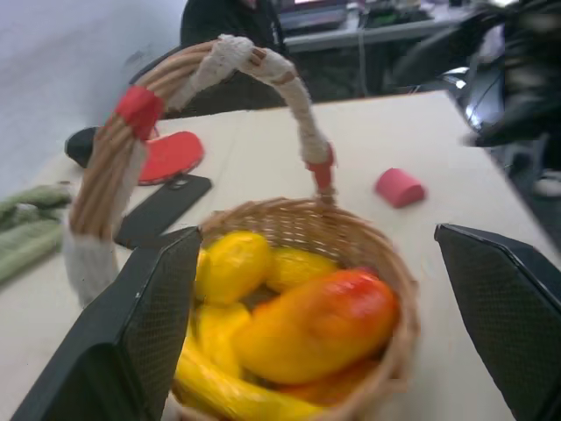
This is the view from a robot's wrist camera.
Camera-wise, pixel (450, 261) or pixel (25, 257), which is closer? Tell me briefly. The nearer to the camera, of pixel (450, 261) and pixel (25, 257), is pixel (450, 261).
How far off is pixel (378, 170) from whoever took this picture? Tell me briefly. In camera coordinates, pixel (378, 170) has a depth of 500 millimeters.
I want to know how far pixel (243, 403) is from pixel (39, 139). Tell me briefly. The Euclidean distance from pixel (243, 403) to pixel (39, 139) measures 646 millimeters.
Please report the distance between the lens and pixel (243, 403). Tell me briefly. Measured from the camera, pixel (243, 403) is 208 millimeters away.
Can you tell me which is farther away, pixel (26, 267) or pixel (39, 139)? Tell me briefly. Of pixel (26, 267) and pixel (39, 139), the more distant from the viewpoint is pixel (39, 139).
Camera-to-pixel (550, 376) range? Tell me briefly. Pixel (550, 376) sits 60 millimeters from the camera.
